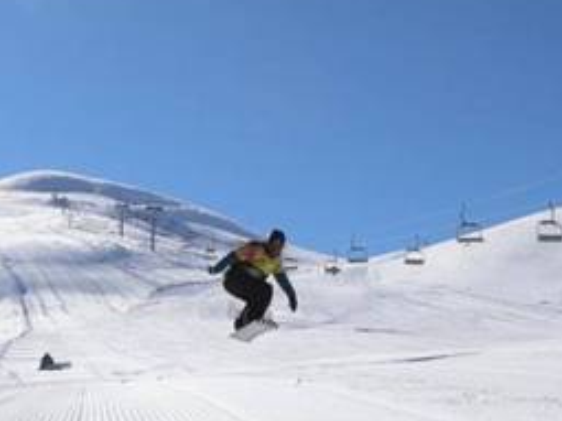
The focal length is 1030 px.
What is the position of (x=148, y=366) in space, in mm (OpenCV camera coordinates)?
(-5446, 6505, 43829)

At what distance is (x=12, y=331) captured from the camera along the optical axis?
72.6 metres

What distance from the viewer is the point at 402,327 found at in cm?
7182

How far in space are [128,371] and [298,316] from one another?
118ft

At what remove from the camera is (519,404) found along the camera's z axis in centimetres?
1393

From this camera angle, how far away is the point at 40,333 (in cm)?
6946

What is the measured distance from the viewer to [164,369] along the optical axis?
1659 inches

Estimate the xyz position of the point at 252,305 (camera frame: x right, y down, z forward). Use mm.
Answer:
(-333, 1145, 12577)

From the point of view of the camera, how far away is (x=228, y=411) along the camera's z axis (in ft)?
46.3

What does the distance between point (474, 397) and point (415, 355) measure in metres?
18.2

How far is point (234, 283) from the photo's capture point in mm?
12274

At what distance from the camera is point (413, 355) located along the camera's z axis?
110 ft

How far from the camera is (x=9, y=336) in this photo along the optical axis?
6851 centimetres

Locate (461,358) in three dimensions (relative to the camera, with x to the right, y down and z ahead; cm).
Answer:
(447, 365, 2544)

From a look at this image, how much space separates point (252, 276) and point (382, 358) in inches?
863
